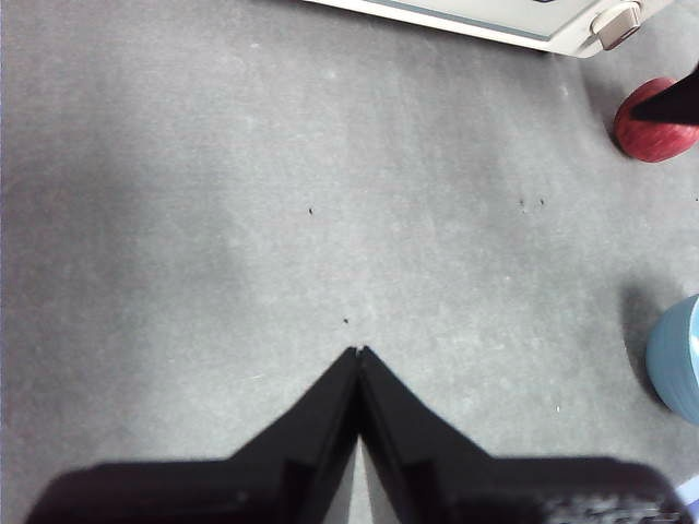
Forward distance along the gripper's axis, fingertips to the oven @ 513,16, in cm? Return JSON. Answer: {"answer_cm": 30.8}
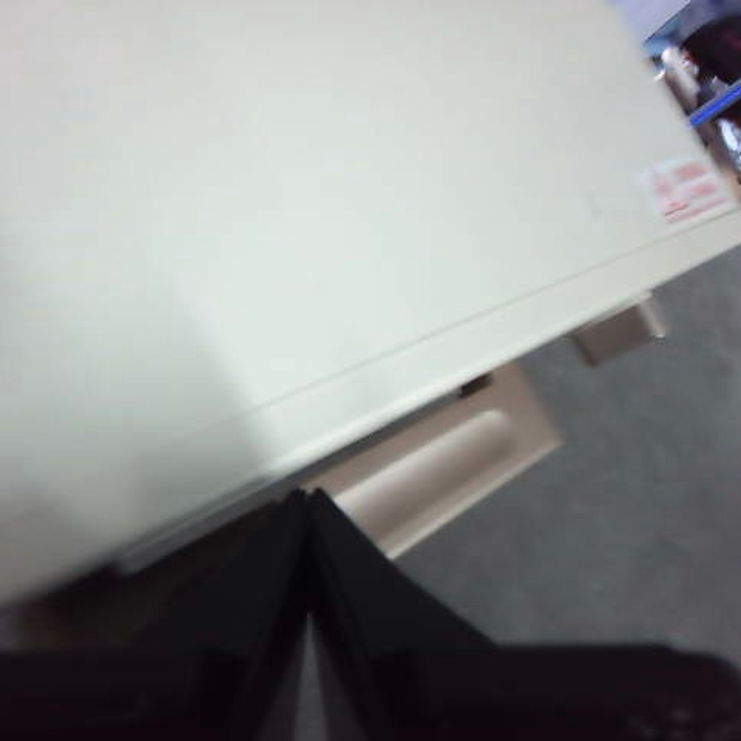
Forward distance along the gripper's axis, fingertips to the handle @ 456,471, in cm? Return JSON. Answer: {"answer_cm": 3.6}
